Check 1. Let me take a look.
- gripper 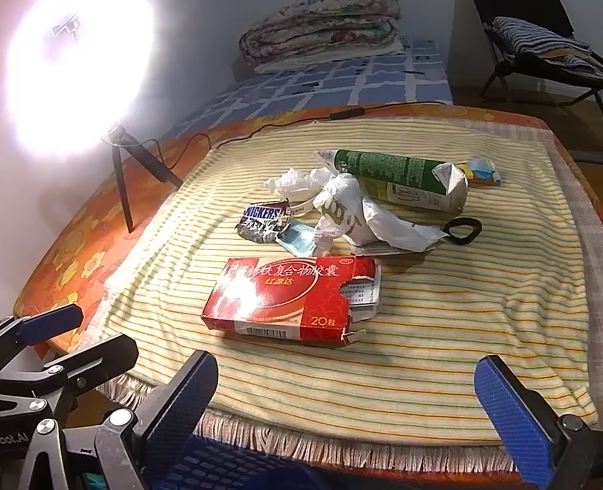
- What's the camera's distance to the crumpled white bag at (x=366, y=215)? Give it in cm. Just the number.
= 24.7
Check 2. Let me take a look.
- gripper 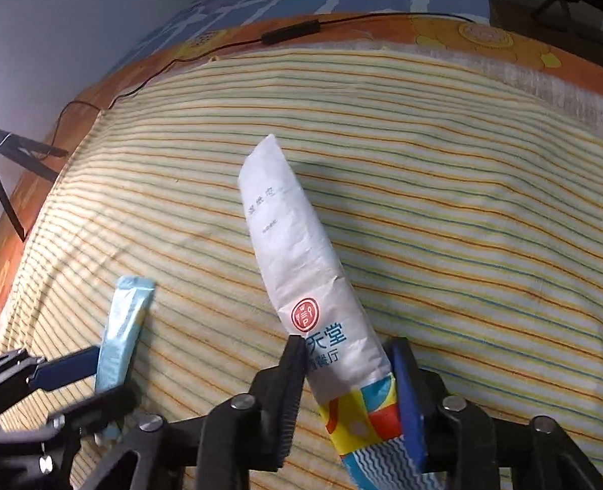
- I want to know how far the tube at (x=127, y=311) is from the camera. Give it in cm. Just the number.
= 16.5
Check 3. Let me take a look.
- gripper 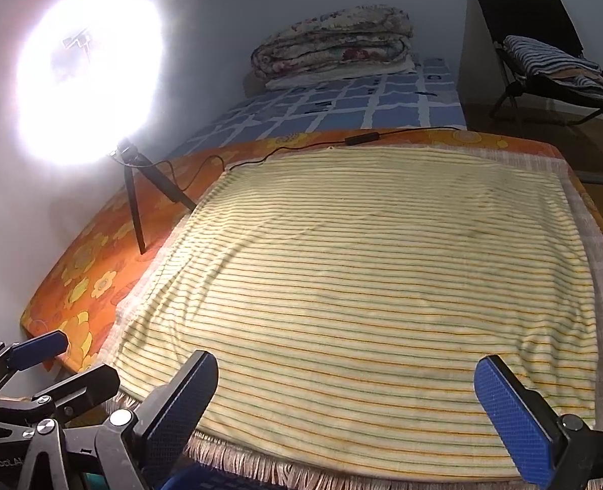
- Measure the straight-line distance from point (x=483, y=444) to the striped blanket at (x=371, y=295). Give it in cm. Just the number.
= 17.9
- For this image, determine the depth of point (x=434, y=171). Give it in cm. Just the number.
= 43.3
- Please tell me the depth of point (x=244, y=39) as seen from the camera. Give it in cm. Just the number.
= 134.4
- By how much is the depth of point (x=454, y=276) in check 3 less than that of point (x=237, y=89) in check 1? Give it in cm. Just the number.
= 93.4
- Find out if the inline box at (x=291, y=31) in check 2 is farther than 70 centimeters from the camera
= no
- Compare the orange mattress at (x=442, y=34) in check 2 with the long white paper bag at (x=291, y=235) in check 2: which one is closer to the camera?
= long white paper bag
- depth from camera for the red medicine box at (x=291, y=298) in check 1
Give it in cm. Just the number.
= 26.0
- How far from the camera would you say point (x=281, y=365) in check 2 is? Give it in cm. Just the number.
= 9.1
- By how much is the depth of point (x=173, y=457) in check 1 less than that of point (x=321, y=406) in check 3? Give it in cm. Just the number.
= 16.1
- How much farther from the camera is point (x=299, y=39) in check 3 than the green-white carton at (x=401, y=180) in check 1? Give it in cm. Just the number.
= 89.4
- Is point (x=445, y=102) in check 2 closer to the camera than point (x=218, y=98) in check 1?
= yes
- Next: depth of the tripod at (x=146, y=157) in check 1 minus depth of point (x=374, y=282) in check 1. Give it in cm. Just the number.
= 22.6
